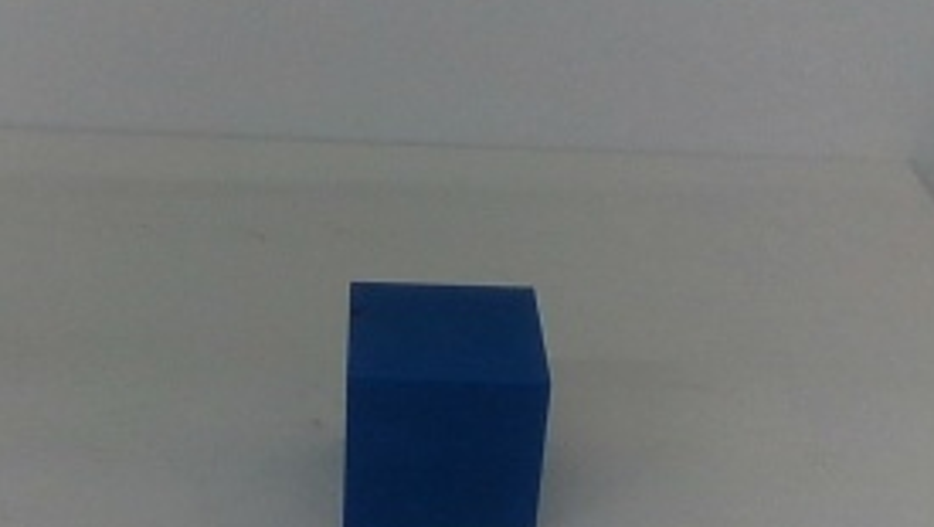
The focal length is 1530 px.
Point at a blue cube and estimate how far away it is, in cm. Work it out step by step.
Pixel: (446, 416)
Edge pixels: (349, 411), (549, 417)
Size in pixels = sqrt((549 - 349)**2 + (417 - 411)**2) = 200 px
Physical size ~ 5.0 cm
Depth = focal length * physical size / size in pixels = 1530 * 5.0 / 200 = 38.2 cm
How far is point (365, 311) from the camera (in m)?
0.402
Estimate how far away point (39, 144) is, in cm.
63.6
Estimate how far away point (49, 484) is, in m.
0.421
